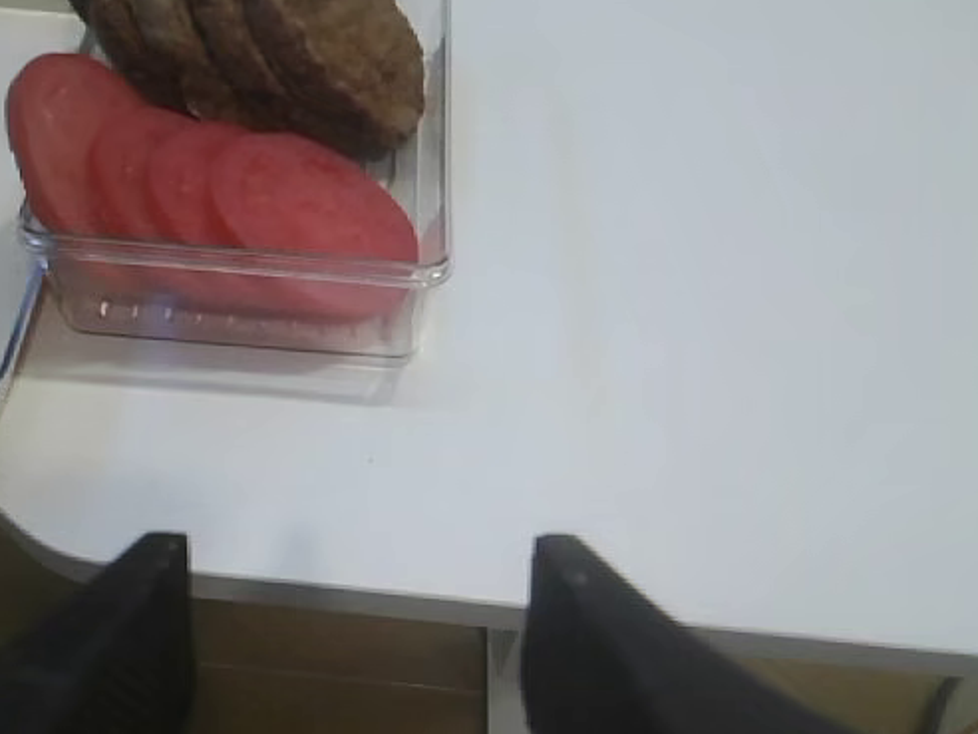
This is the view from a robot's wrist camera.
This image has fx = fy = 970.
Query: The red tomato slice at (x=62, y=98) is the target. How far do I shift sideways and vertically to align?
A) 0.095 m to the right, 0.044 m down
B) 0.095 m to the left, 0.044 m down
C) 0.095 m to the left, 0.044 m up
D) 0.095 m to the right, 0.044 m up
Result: C)
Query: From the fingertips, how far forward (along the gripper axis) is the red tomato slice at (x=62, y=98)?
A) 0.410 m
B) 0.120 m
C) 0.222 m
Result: C)
